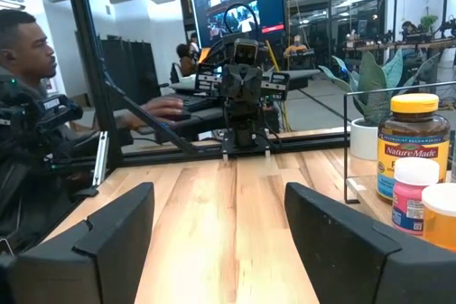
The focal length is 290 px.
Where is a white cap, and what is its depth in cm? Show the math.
Location: (417, 171)
Edges: (416, 157), (416, 185)
Size in the image = 185 - 157 = 28 px
True size ≈ 3.0 cm
Distance = focal length * true size / size in the image = 290 * 3.0 / 28 = 31.1 cm
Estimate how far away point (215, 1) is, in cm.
128.7
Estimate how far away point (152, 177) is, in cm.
72.0
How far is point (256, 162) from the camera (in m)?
0.717
